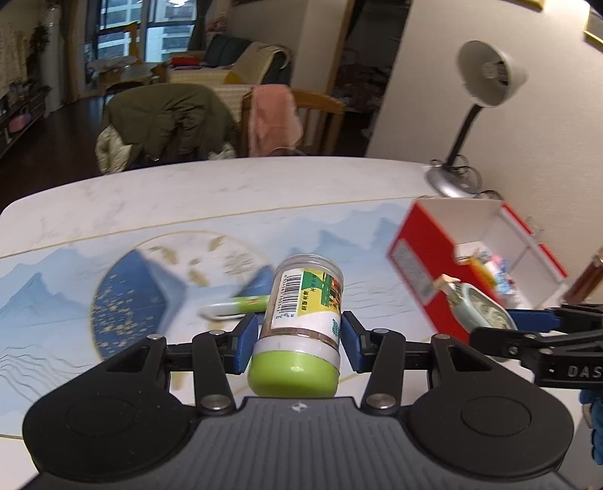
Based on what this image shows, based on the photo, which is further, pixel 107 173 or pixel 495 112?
pixel 107 173

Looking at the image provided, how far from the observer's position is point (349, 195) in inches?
21.33

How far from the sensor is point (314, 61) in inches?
68.19

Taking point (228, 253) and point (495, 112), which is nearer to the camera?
point (228, 253)

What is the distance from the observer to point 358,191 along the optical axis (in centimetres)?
55.8

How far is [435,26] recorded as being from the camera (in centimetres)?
72.5

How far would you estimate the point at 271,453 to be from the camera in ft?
0.144

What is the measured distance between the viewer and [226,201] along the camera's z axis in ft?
1.499

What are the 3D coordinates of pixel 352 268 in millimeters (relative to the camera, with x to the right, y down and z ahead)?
(76, 24, 398)

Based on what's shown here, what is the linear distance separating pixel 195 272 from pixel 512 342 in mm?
338

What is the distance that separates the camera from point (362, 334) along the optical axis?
0.370ft

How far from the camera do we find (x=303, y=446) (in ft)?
0.152

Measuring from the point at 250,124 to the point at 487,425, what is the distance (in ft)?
3.683

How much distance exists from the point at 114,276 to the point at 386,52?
14.969 ft

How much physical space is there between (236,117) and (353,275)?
40.86 inches

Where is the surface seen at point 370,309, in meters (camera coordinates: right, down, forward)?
(0.092, 0.075, 0.351)

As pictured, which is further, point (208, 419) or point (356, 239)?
point (356, 239)

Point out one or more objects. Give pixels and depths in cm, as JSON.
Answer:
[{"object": "table", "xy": [226, 196], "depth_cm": 46.6}, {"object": "green-lidded jar", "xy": [302, 324], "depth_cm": 12.7}]
